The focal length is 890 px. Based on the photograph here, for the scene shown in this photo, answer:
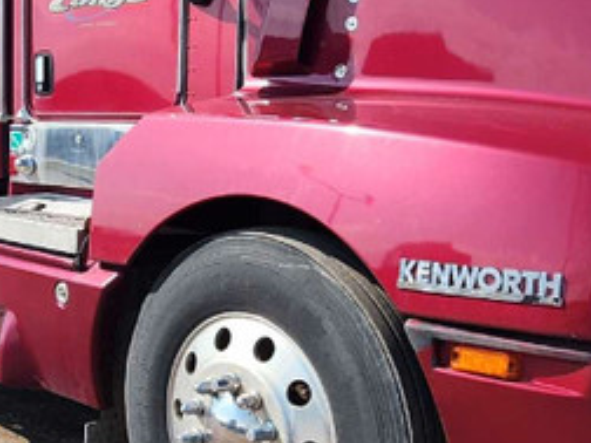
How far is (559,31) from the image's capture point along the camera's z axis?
7.65 feet

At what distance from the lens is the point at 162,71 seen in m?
3.15

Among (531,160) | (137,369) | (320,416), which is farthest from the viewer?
(137,369)

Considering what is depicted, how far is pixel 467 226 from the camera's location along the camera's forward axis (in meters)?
2.02

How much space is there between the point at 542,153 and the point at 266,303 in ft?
2.80

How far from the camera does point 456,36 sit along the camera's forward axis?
2444 millimetres

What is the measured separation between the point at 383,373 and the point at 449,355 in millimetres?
167

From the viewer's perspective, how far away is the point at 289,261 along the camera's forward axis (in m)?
2.36

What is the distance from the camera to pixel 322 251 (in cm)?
236

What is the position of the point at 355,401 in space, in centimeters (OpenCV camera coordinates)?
(15, 44, 223)

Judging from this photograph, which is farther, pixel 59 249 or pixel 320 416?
pixel 59 249

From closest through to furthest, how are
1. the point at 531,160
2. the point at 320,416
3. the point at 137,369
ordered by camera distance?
the point at 531,160 < the point at 320,416 < the point at 137,369

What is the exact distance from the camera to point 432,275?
2087 mm

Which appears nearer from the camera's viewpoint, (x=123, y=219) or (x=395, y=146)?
(x=395, y=146)

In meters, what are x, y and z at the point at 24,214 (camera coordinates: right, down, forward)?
(-1.03, -0.03, 3.38)

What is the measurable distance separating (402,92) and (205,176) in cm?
61

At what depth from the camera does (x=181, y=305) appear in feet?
8.61

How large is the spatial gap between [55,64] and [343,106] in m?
1.63

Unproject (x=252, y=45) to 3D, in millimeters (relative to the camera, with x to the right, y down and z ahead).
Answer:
(-140, -571, 2827)

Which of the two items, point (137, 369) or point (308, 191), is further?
point (137, 369)

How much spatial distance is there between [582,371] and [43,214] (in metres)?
2.15

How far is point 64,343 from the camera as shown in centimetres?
308

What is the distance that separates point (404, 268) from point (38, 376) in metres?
1.70
